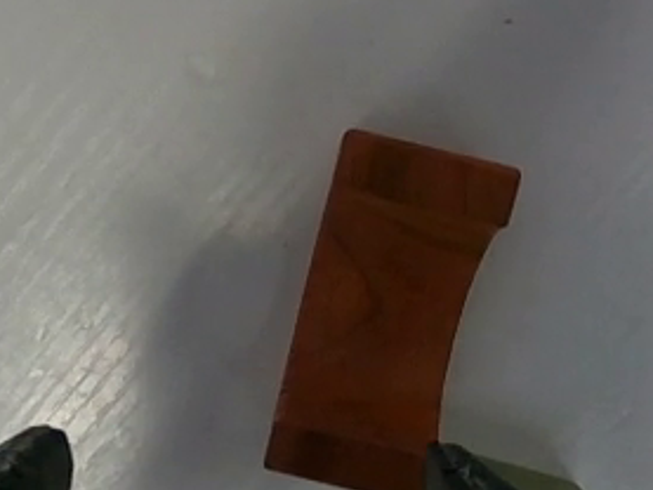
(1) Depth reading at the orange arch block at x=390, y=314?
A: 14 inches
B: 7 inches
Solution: B
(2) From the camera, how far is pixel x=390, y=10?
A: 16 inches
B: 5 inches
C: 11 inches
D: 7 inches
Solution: D
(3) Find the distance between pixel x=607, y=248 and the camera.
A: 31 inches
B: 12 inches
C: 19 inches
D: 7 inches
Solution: D
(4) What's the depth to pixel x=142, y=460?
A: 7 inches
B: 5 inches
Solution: A
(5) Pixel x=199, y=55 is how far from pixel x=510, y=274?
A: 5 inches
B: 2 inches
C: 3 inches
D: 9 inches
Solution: C
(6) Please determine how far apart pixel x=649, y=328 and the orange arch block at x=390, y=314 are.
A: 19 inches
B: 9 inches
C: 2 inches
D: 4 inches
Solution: C
